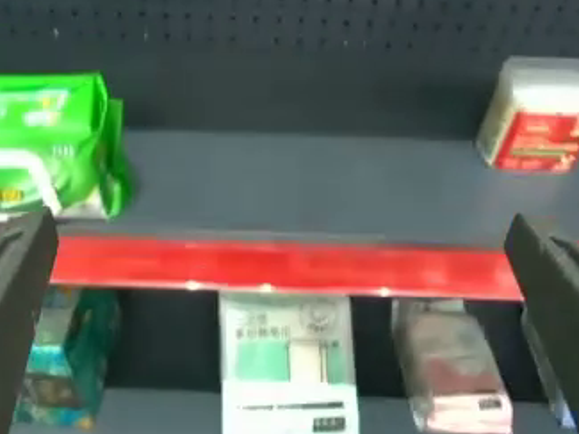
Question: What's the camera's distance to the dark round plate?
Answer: no dark round plate in view

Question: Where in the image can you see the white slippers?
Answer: not in this picture

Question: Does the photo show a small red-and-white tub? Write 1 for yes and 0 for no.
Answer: 1

